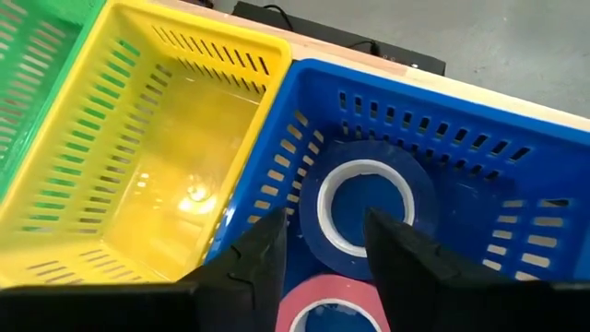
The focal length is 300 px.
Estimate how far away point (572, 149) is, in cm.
9.3
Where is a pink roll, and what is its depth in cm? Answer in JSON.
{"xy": [328, 290], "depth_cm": 12.8}
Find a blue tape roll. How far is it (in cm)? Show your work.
Pixel: (333, 184)
Edges: (307, 243), (418, 164)
Size in the image = √((418 − 307)² + (243 − 164)²) = 136 px
Physical size ≈ 6.6 cm
Distance = focal length × physical size ÷ size in the image = 300 × 6.6 ÷ 136 = 14.6 cm
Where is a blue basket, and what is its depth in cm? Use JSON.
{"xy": [504, 160], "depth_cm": 11.8}
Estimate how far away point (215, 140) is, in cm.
18.7
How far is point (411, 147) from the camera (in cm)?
14.1
